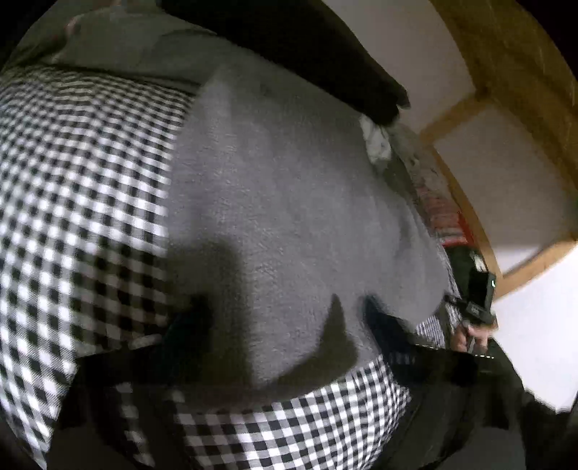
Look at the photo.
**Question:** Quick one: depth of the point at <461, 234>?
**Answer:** 69.3cm.

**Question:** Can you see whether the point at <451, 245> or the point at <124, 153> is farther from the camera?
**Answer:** The point at <451, 245>.

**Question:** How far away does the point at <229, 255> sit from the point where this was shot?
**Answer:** 13.4cm.

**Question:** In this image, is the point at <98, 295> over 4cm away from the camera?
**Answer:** Yes.

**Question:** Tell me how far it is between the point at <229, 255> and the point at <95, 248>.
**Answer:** 10.3cm.

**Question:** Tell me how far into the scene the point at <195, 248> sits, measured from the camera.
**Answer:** 13.2cm.

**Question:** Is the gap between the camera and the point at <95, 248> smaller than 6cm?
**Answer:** No.

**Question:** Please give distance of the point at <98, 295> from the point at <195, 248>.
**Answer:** 7.8cm.

